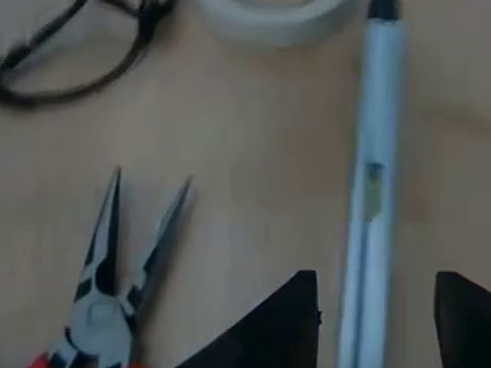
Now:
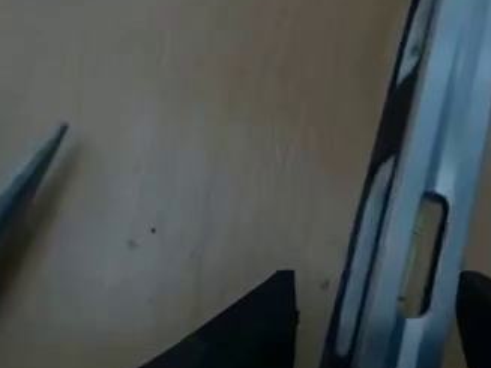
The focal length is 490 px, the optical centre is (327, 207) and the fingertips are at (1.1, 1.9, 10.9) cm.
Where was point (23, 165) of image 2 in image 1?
[174, 196]
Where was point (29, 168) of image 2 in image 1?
[177, 198]
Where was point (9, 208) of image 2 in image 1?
[172, 217]
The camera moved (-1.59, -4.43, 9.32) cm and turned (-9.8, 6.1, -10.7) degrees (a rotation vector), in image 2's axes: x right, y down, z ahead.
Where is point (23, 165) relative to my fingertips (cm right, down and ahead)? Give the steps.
Match in image 1: (174, 196)
Lens distortion: small
Corrected for the turn = (174, 196) rotated by (9.8, -6.1, 10.7) degrees = (123, 74)
Disparity in x = 123 − 23 = 100 px
Pixels from centre = 123 − 327 = -204 px
Depth = (focal length × move right − pixels from centre × move ahead) ÷ disparity = (490 × (-1.59) − (-204) × 9.32) ÷ 100 = (-779.1 − (-1901.28)) ÷ 100 = 1122.18 ÷ 100 = 11.2 cm
Right of the camera = (x − centre x) × depth ÷ focal length = (23 − 327) × 11.2 ÷ 490 = -6.9 cm
Down from the camera = (y − centre y) × depth ÷ focal length = (165 − 207) × 11.2 ÷ 490 = -1.0 cm
From the fingertips = (right, down, depth) − fingertips = (-6.9, -1.0, 11.2) − (1.1, 1.9, 10.9) = (-8.0, -2.9, 0.3) cm
If I closed now, would that point be between the fingertips? no
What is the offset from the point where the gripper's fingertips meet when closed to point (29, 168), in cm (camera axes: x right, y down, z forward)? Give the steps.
Match in image 1: (177, 198)
Lens distortion: small
Corrected for the turn = (177, 198) rotated by (9.8, -6.1, 10.7) degrees = (126, 77)
Disparity in x = 126 − 29 = 97 px
Pixels from centre = 126 − 327 = -201 px
Depth = (focal length × move right − pixels from centre × move ahead) ÷ disparity = (490 × (-1.59) − (-201) × 9.32) ÷ 97 = (-779.1 − (-1873.32)) ÷ 97 = 1094.22 ÷ 97 = 11.3 cm
Right of the camera = (x − centre x) × depth ÷ focal length = (29 − 327) × 11.3 ÷ 490 = -6.9 cm
Down from the camera = (y − centre y) × depth ÷ focal length = (168 − 207) × 11.3 ÷ 490 = -0.9 cm
From the fingertips = (right, down, depth) − fingertips = (-6.9, -0.9, 11.3) − (1.1, 1.9, 10.9) = (-8.0, -2.8, 0.4) cm
If I closed now, would that point be between the fingertips? no
